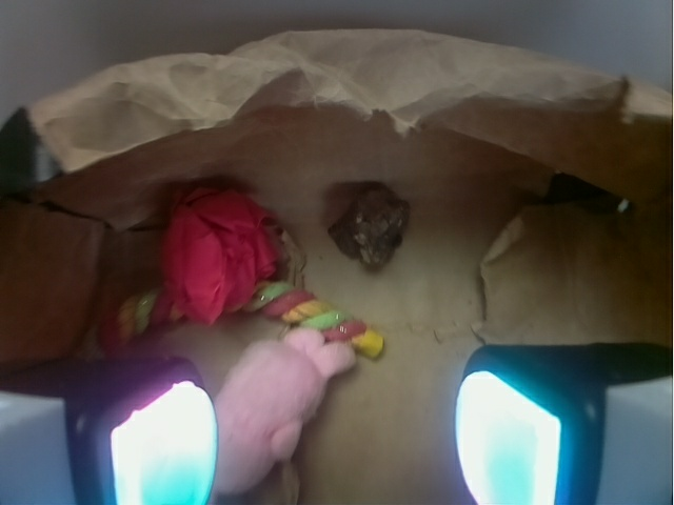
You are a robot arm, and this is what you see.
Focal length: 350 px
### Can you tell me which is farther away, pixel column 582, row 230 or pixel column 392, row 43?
Pixel column 582, row 230

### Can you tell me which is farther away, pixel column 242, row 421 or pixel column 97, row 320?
Pixel column 97, row 320

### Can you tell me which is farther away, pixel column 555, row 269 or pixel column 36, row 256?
Pixel column 555, row 269

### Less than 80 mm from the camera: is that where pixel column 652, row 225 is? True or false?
False

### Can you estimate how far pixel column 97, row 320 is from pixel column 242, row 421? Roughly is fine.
Roughly 99 mm

